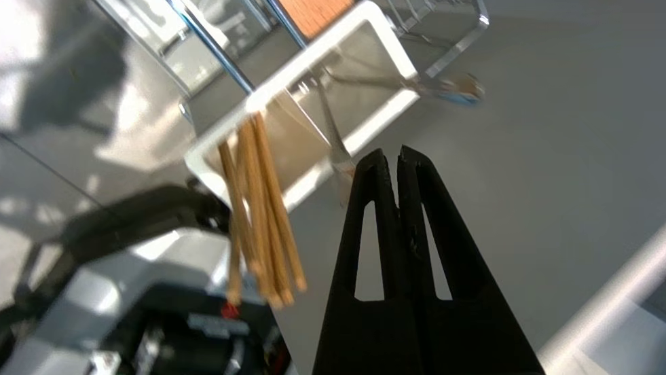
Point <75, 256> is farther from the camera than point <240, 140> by 35 cm.
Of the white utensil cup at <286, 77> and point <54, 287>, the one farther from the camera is point <54, 287>.
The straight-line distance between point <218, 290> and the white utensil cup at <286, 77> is 49 cm.
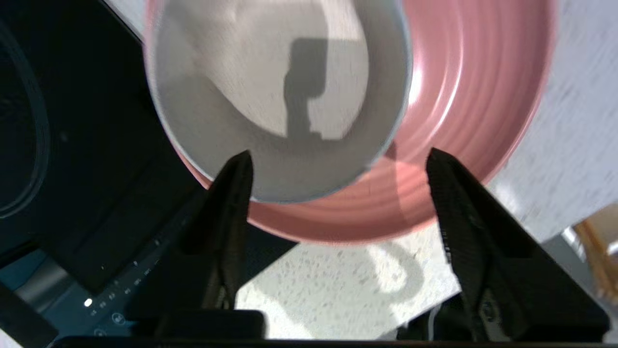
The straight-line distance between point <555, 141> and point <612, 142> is 3 cm.
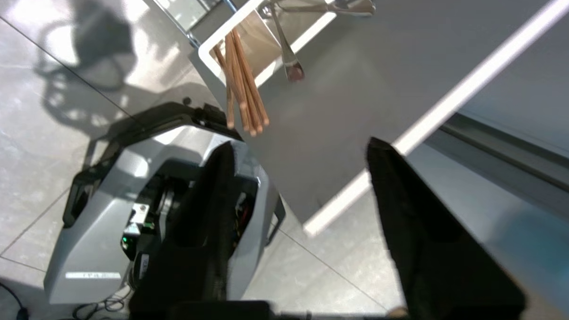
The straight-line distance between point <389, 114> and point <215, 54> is 25 cm.
